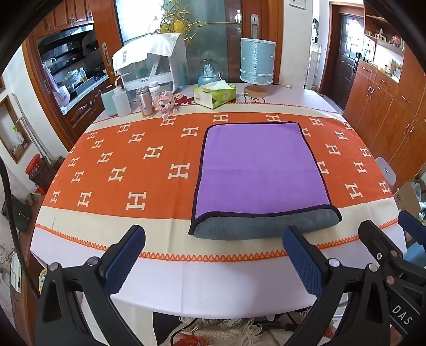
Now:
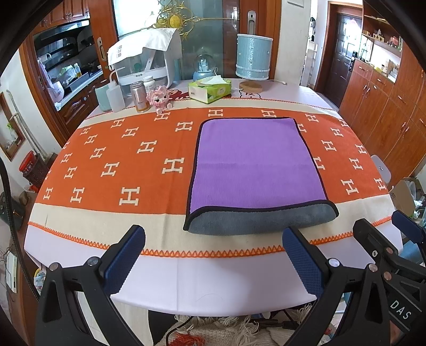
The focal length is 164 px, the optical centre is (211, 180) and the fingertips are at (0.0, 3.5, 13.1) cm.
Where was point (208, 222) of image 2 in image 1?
[213, 227]
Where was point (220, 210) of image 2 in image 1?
[225, 216]
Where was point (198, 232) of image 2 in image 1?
[203, 237]
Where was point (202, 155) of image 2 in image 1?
[207, 160]
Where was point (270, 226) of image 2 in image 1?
[275, 231]
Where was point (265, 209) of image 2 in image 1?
[270, 214]
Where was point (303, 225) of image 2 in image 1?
[307, 230]
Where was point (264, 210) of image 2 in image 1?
[268, 215]
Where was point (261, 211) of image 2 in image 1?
[266, 216]
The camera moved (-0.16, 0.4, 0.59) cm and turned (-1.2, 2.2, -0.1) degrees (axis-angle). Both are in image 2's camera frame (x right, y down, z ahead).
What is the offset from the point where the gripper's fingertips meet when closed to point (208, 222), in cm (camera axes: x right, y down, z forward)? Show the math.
In image 1: (213, 227)
Lens distortion: small
Without the rotation = (213, 227) rotated by (1.2, -2.2, 0.1) degrees = (207, 223)
Shift in x = 207 − 208 = -1 px, too small to triangulate
Estimated depth ≈ 25.9 cm
Right of the camera = (x − centre x) × depth ÷ focal length = (208 − 211) × 25.9 ÷ 164 = -0.5 cm
Down from the camera = (y − centre y) × depth ÷ focal length = (222 − 180) × 25.9 ÷ 164 = 6.6 cm
From the fingertips = (right, down, depth) − fingertips = (-0.5, 6.6, 25.9) − (0.0, 3.5, 13.1) = (-0.5, 3.1, 12.8) cm
Would closing now pinch that exact spot? no
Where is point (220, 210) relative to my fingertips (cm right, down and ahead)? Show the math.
In image 1: (225, 216)
Lens distortion: small
Without the rotation = (225, 216) rotated by (1.2, -2.2, 0.1) degrees = (219, 212)
Shift in y = 212 − 210 = 2 px, too small to triangulate
Estimated depth ≈ 27.0 cm
Right of the camera ≈ 1.4 cm
Down from the camera ≈ 5.1 cm
From the fingertips = (right, down, depth) − fingertips = (1.4, 5.1, 27.0) − (0.0, 3.5, 13.1) = (1.4, 1.6, 13.9) cm
Would closing now pinch that exact spot? no
